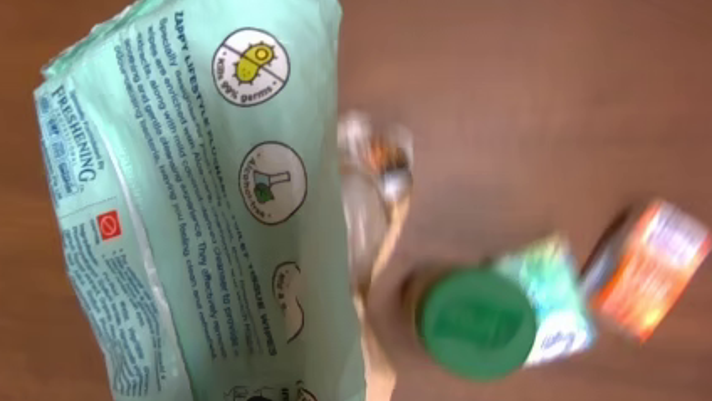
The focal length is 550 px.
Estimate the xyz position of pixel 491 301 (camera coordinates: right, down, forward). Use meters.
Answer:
(0.077, 0.059, 0.323)

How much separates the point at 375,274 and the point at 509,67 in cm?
18.0

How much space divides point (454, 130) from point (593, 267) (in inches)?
5.44

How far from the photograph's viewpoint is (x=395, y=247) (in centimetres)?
40.6

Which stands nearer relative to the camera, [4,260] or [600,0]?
[4,260]

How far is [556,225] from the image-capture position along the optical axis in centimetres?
41.3

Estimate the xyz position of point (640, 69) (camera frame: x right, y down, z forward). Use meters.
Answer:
(0.204, -0.093, 0.424)

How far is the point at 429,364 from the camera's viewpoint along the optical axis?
401mm

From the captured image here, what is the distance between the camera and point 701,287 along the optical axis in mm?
415

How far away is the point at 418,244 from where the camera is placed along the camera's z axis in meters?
0.407

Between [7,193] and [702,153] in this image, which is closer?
[7,193]

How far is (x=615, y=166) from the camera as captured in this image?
1.372 ft

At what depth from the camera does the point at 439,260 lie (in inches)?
16.03

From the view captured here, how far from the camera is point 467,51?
420 mm

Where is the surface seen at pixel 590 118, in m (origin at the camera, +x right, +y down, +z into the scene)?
(0.168, -0.059, 0.420)

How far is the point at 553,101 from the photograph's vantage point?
1.377ft

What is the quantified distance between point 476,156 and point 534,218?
0.203ft

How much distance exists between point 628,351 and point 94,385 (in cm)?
39.6

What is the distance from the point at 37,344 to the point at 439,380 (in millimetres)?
305

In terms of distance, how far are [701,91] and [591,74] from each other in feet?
0.254
